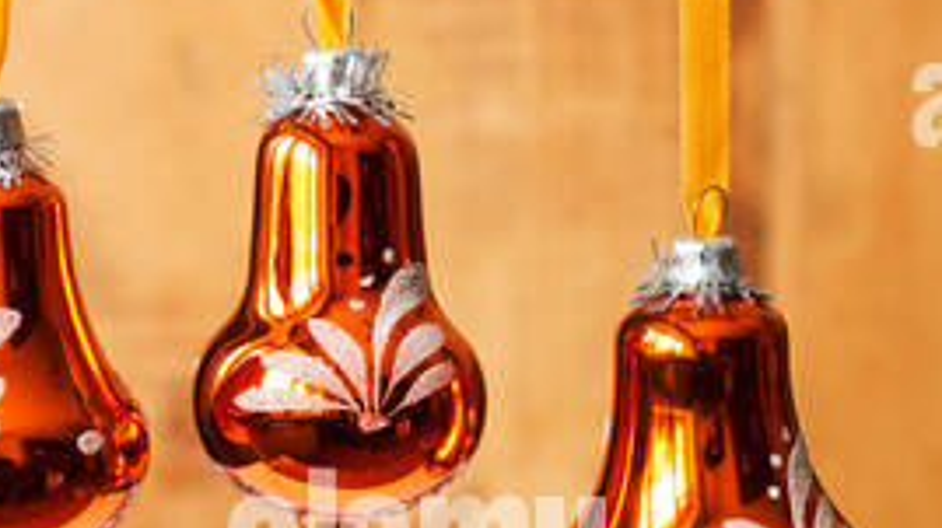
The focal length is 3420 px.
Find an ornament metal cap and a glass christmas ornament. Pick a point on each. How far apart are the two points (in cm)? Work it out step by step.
Ornament metal cap: at (330, 85), depth ≈ 57.7 cm
Glass christmas ornament: at (337, 316), depth ≈ 57.0 cm
Gap across the image ≈ 4.0 cm
Depth gap = 57.7 − 57.0 = 0.7 cm
Distance = √(gap across the image² + depth gap²) = √(4.0² + 0.7²) = 4.1 cm
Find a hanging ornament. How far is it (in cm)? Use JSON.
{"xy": [709, 498], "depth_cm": 55.9}
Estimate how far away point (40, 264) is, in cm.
56.0
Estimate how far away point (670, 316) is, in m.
0.564
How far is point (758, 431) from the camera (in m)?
0.565
